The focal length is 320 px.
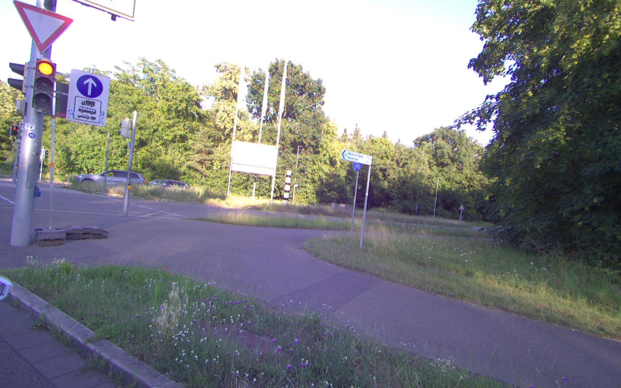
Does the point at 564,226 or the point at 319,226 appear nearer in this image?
the point at 564,226

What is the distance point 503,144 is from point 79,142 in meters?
44.6

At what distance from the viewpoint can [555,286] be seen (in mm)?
6646

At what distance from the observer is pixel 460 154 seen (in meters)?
70.4

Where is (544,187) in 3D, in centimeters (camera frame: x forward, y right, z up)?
(929, 675, 44)

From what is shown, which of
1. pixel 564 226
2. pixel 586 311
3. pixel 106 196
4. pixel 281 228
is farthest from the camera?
pixel 106 196

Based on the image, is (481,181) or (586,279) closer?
(586,279)

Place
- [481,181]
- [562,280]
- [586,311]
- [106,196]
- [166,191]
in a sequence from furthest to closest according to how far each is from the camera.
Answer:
[481,181], [166,191], [106,196], [562,280], [586,311]

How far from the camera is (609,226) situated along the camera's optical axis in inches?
314

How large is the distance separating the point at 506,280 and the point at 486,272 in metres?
0.91

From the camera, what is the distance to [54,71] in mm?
5518

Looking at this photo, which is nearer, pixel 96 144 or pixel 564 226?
pixel 564 226

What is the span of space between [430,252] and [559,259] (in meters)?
3.22

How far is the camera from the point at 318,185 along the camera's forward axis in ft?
165

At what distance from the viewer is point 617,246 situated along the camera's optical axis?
7682mm

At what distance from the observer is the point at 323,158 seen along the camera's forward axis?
53.9m

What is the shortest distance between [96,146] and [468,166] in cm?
7152

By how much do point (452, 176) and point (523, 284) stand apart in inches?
2891

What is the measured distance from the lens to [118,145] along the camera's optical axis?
39.7 meters

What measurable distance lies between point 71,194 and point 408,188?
55.6 meters

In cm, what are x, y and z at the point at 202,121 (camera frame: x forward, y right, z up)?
(5289, -1804, 1290)

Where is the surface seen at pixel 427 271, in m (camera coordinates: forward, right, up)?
(6.97, 2.53, -1.45)

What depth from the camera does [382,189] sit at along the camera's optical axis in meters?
64.1
